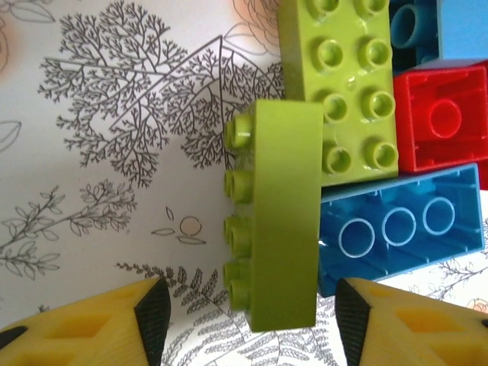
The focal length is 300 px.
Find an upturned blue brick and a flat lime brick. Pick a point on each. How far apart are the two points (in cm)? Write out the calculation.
Upturned blue brick: at (404, 225), depth ≈ 10.1 cm
Flat lime brick: at (343, 84), depth ≈ 9.3 cm
Offset in the image plane ≈ 5.1 cm
Depth offset = 10.1 − 9.3 = 0.8 cm
Straight-line distance = √(offset in the image plane² + depth offset²) = √(5.1² + 0.8²) = 5.2 cm
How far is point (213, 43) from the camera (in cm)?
10.4
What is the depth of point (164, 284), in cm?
8.9
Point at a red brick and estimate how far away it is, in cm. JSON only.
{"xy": [438, 118], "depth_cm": 10.0}
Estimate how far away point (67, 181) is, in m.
0.10
